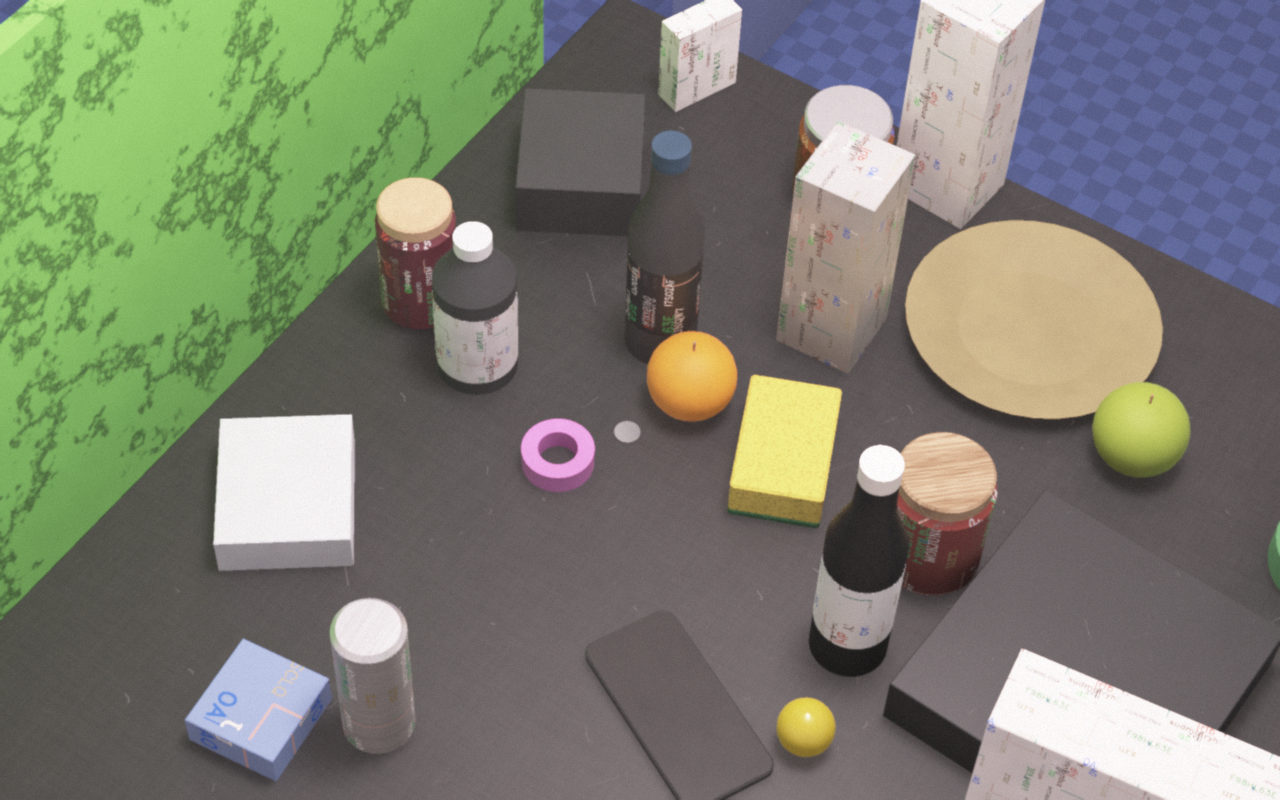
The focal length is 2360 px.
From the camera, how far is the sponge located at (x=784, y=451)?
About 1.84 m.

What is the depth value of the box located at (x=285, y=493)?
About 1.81 m.

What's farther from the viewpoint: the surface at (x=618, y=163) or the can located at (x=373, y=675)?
The surface at (x=618, y=163).

